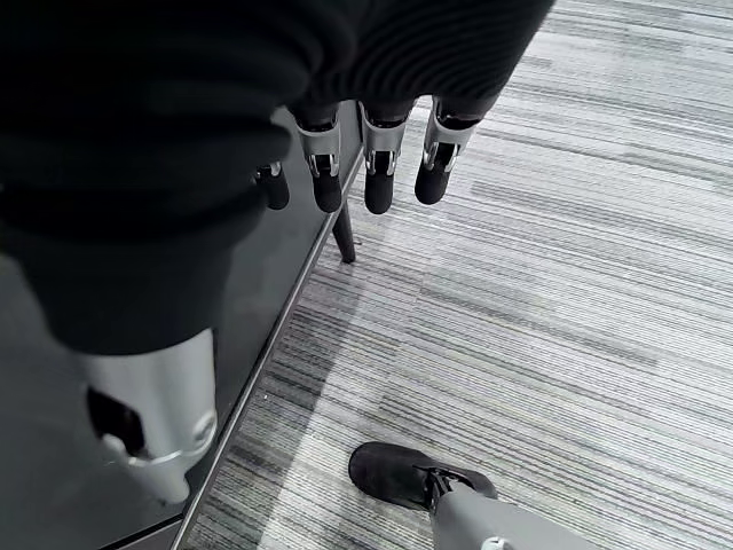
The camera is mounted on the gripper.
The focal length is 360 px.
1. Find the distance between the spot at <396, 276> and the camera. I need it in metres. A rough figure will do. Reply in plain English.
The distance from the camera to the spot at <396, 276> is 0.61 metres.
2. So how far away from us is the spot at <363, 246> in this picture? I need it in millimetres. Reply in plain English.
The spot at <363, 246> is at a depth of 633 millimetres.
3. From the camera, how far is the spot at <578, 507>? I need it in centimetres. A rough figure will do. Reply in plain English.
The spot at <578, 507> has a depth from the camera of 47 centimetres.
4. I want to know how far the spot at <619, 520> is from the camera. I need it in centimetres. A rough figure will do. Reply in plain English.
In camera coordinates, the spot at <619, 520> has a depth of 46 centimetres.
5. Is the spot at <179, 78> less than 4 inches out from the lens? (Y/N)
Y
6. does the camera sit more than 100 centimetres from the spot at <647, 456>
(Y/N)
N
